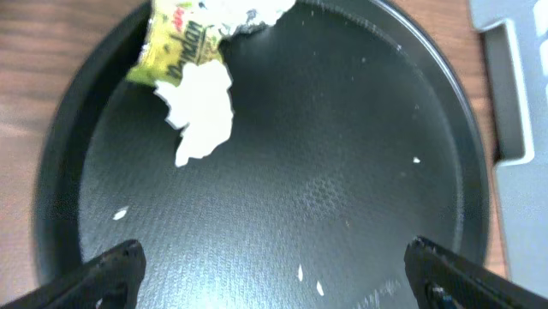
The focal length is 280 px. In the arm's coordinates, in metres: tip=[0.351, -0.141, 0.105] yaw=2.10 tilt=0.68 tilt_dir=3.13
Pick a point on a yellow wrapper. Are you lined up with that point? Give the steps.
Yellow wrapper: at (183, 39)
Spot straight below the gripper: (215, 218)
Offset right in the image: about -0.028 m
Offset up in the image: about 0.114 m
Image right, in the arm's axes = (cos(yaw), sin(yaw)) = (cos(2.10), sin(2.10)) = (-0.505, 0.863)
Image up, in the arm's axes = (-sin(yaw), cos(yaw)) = (-0.863, -0.505)
Move = offset right * image right + offset up * image up = -0.028 * (-0.505, 0.863) + 0.114 * (-0.863, -0.505) = (-0.084, -0.082) m
Target = tip + move = (0.351, -0.141) + (-0.084, -0.082) = (0.267, -0.223) m
Distance to move = sqrt((-0.084)^2 + (-0.082)^2) = 0.117 m
Lined up (within 0.02 m)? 0.117 >= 0.02, so no
